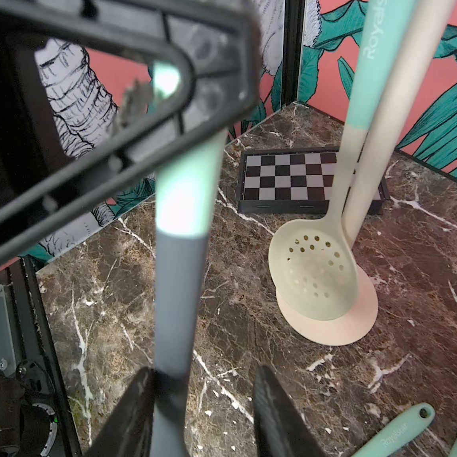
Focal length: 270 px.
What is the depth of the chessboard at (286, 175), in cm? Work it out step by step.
Actual size ≈ 12.8 cm
Endpoints: (286, 213), (287, 149)
Size in pixels = sqrt((287 - 286)^2 + (213 - 149)^2) = 64 px
Depth = focal length * actual size / size in pixels = 270 * 12.8 / 64 = 54.0 cm
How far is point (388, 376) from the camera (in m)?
0.331
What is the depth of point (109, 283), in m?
0.483
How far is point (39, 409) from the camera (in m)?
0.361
